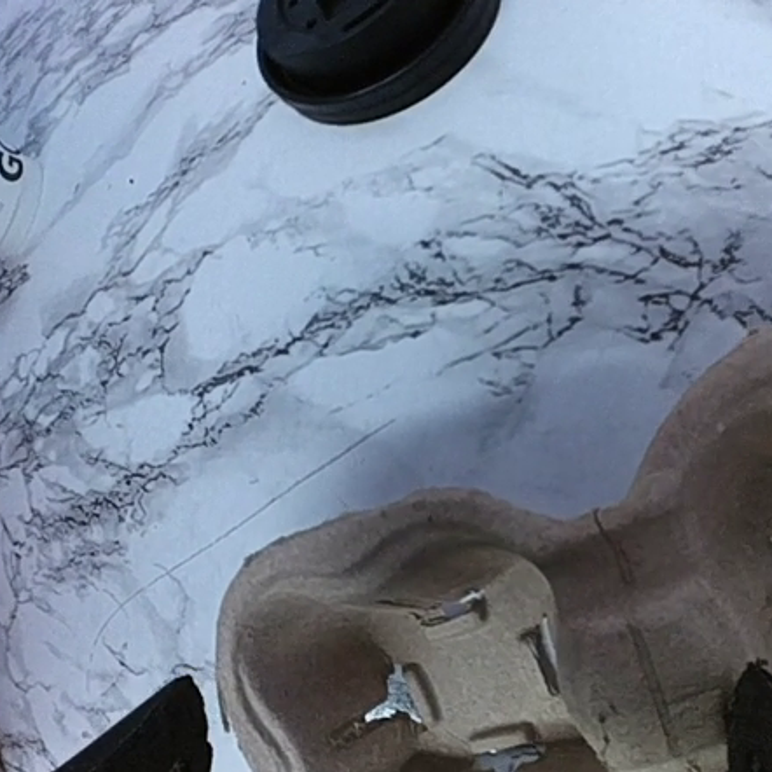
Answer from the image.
L/R of the round black lid seen at x=350, y=62 w.r.t. gripper ... Left.
the round black lid seen at x=350, y=62 vertical misalignment, end effector frame ... Up by 0.11 m.
forward gap from the gripper tips along the approach axis to the round black lid seen at x=350, y=62 ... 0.13 m.
